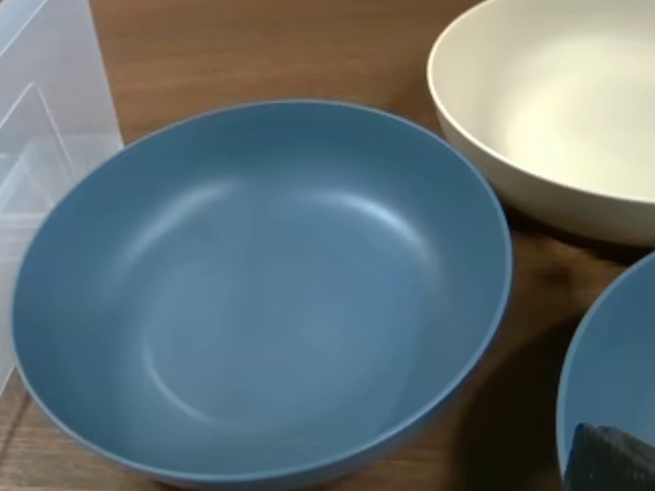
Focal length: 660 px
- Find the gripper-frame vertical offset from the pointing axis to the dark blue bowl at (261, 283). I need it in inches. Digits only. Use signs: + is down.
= 3.5
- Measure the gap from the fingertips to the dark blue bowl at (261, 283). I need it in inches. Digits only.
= 8.6
